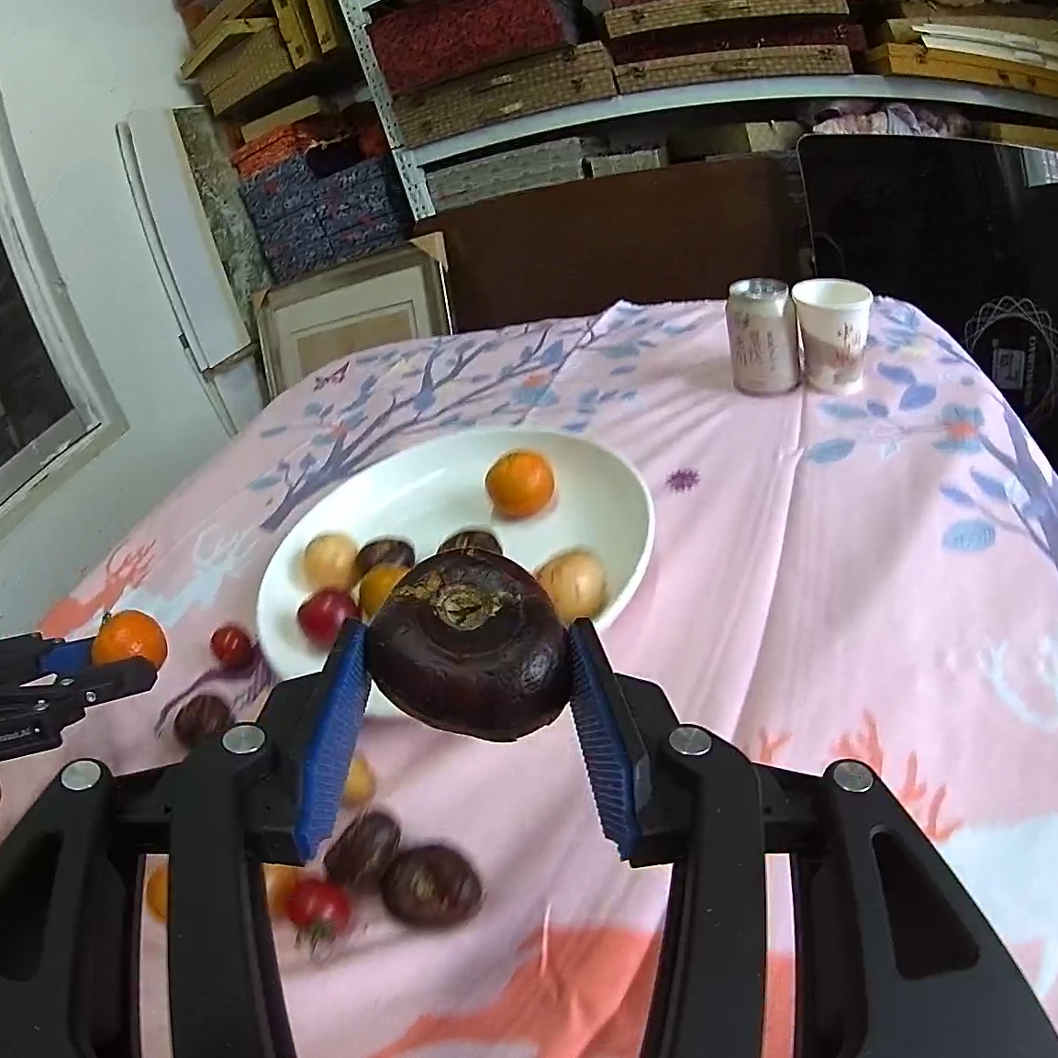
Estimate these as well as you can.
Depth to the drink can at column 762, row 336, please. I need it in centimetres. 41.3 centimetres
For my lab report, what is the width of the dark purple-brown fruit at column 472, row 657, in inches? 1.7 inches
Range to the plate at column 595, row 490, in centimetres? 37.2 centimetres
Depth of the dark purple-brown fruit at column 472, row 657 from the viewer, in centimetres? 10.7 centimetres
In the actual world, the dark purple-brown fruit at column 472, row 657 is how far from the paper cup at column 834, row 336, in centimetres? 42.8 centimetres
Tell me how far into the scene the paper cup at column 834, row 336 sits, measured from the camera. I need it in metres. 0.376 metres
